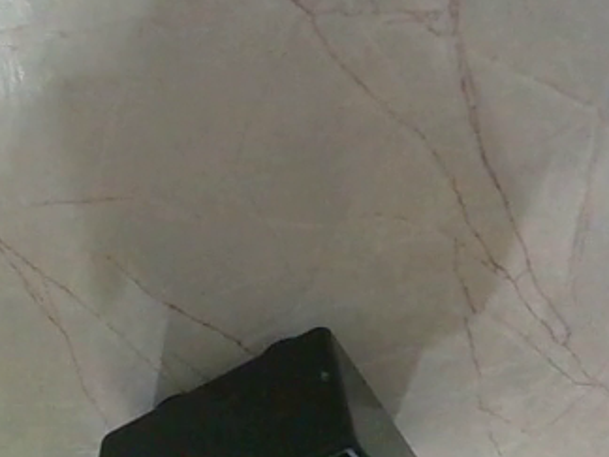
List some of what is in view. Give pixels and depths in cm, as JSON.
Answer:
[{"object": "black lego cube", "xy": [267, 448], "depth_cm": 7.3}]

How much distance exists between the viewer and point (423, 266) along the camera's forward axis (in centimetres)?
8.8

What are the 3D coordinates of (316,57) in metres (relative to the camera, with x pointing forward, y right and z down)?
(0.075, 0.001, -0.017)

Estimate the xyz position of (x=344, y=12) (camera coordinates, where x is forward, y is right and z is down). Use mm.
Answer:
(73, 4, -21)

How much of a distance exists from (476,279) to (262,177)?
29mm

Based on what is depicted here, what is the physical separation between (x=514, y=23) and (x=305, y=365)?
1.65 inches

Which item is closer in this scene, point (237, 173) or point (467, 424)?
point (237, 173)

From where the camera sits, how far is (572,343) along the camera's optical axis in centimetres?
9.6

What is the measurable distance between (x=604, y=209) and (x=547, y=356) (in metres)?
0.02

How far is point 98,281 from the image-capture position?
0.273 ft

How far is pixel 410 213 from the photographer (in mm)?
84

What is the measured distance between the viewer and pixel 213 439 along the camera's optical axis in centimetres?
7.8

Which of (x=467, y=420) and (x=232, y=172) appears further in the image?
(x=467, y=420)

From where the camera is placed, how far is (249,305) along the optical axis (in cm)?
8.7

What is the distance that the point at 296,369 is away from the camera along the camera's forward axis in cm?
8.2

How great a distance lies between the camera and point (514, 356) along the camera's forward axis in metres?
0.10
